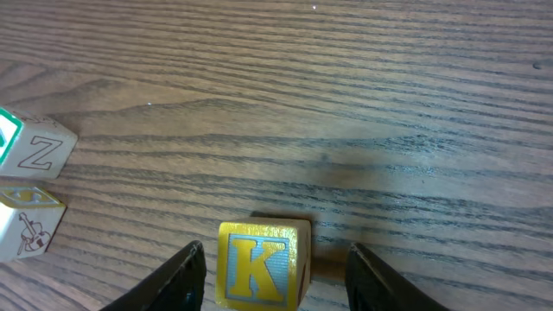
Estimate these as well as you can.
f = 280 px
Lateral shift needed to align the end effector with the violin block at pixel (x=31, y=210)?
A) 0.126 m right
B) 0.126 m left
B
how far forward must the claw go to be level with the violin block at pixel (x=31, y=210)
A) 0.024 m
B) 0.087 m
C) 0.013 m
D) 0.046 m
D
